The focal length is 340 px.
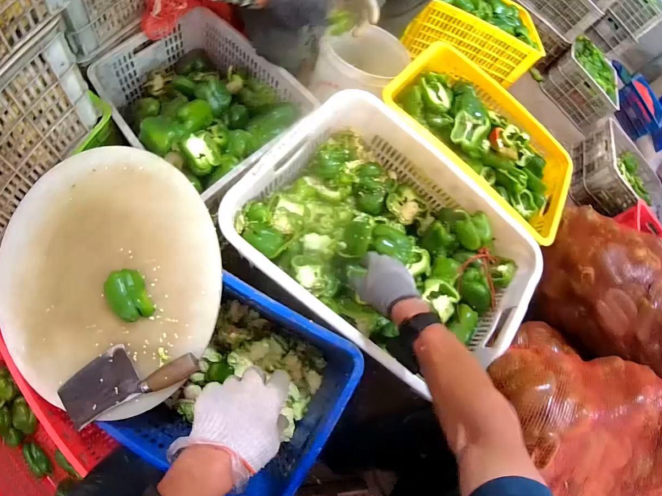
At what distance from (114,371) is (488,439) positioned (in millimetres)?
509

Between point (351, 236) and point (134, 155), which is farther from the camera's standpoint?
point (351, 236)

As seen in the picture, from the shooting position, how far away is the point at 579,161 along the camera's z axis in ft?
3.65

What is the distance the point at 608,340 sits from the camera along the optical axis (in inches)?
23.12

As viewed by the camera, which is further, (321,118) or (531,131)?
(531,131)

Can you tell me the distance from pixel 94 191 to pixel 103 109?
211 mm

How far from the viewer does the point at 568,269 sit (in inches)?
29.15

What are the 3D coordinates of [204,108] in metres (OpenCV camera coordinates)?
(-0.262, -0.288, 0.622)

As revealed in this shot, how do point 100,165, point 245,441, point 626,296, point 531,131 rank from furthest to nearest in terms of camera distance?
point 531,131, point 626,296, point 100,165, point 245,441

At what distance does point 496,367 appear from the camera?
0.52 m

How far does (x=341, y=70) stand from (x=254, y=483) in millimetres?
931

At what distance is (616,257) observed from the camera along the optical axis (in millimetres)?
647

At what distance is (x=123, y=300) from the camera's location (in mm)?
435

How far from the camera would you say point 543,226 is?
28.71 inches

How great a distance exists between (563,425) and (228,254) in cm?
77.6

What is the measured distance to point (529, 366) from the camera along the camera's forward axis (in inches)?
19.03

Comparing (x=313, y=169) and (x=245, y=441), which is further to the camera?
(x=313, y=169)

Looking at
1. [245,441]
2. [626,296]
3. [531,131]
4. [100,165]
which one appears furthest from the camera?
[531,131]

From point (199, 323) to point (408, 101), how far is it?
67.3cm

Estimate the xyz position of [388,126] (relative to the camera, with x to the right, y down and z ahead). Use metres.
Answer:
(0.125, -0.265, 0.699)

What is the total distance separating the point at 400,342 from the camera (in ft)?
1.60

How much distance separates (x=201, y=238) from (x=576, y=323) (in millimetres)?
868

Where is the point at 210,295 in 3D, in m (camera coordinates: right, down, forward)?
(-0.184, 0.073, 0.490)
